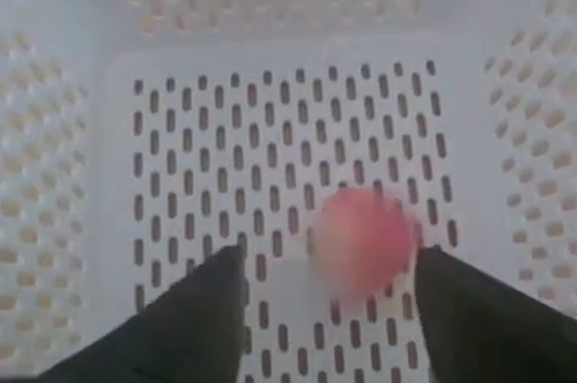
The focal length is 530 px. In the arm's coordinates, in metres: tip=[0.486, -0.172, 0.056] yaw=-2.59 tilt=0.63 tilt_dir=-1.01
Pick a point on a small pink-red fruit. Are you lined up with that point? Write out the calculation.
Small pink-red fruit: pixel (364, 244)
Spot straight below the gripper: (304, 300)
Gap right in the picture ≈ 0.018 m
Gap up in the picture ≈ 0.016 m
Picture right, in the arm's axes = (cos(yaw), sin(yaw)) = (cos(-2.59), sin(-2.59)) = (-0.852, -0.524)
Picture up, in the arm's axes = (-sin(yaw), cos(yaw)) = (0.524, -0.852)
Move = gap right · picture right + gap up · picture up = 0.018 · (-0.852, -0.524) + 0.016 · (0.524, -0.852) = (-0.007, -0.023) m
Target = tip + move = (0.486, -0.172) + (-0.007, -0.023) = (0.479, -0.195) m
Distance to move = √((-0.007)² + (-0.023)²) = 0.024 m
Lined up (within 0.02 m)? 0.024 ≥ 0.02, so no
